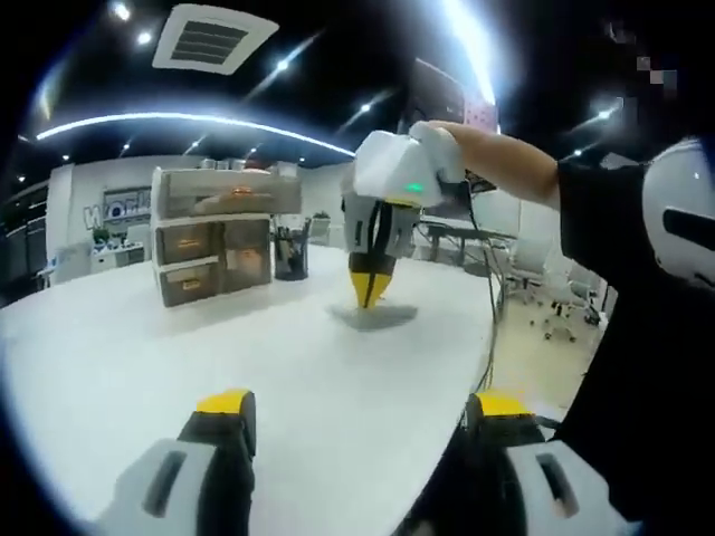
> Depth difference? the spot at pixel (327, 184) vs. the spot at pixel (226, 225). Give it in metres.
Looks like 4.59 m.
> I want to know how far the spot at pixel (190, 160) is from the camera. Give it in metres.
I'd estimate 3.45 m.
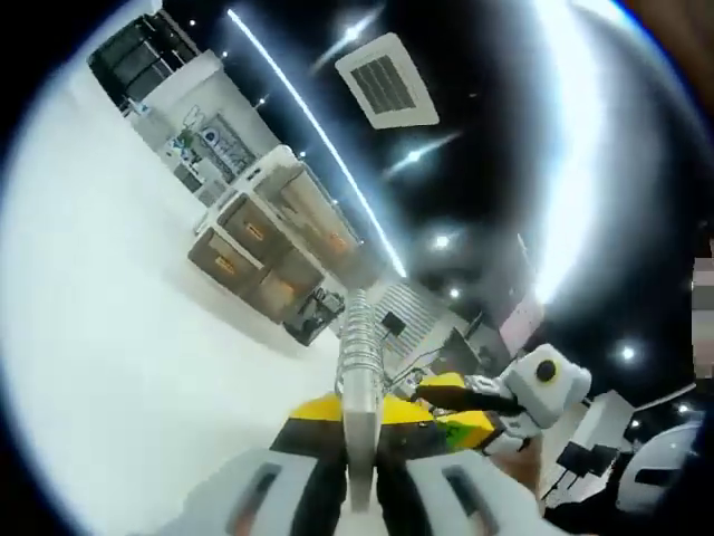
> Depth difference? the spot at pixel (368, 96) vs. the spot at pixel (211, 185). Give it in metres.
Looks like 0.28 m.
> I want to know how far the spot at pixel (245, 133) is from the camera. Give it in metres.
I'd estimate 3.69 m.
